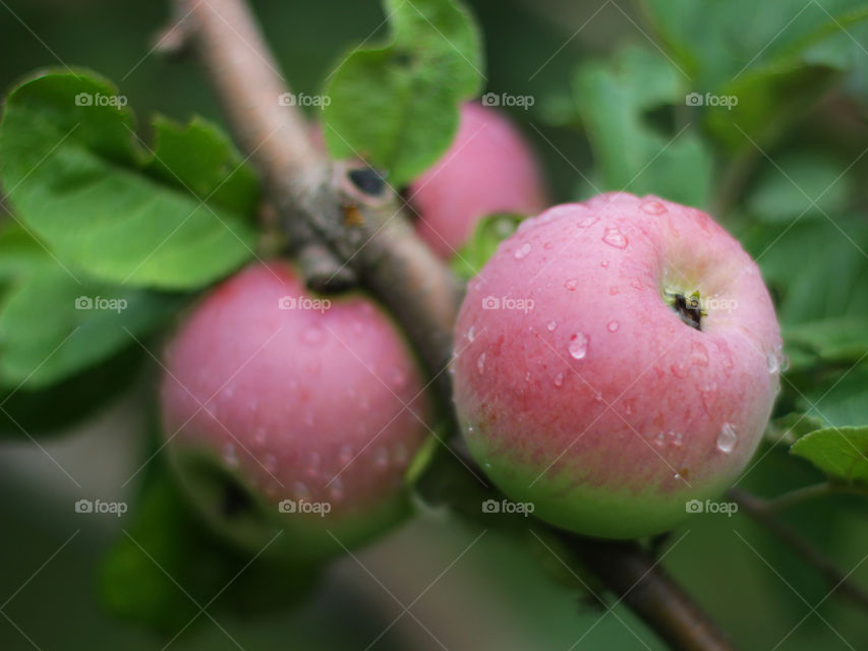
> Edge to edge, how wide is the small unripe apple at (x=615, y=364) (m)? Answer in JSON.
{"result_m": 0.057}
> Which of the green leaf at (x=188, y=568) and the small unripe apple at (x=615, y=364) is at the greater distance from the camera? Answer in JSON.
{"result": "green leaf"}
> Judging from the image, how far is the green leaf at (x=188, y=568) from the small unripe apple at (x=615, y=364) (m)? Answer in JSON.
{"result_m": 0.132}
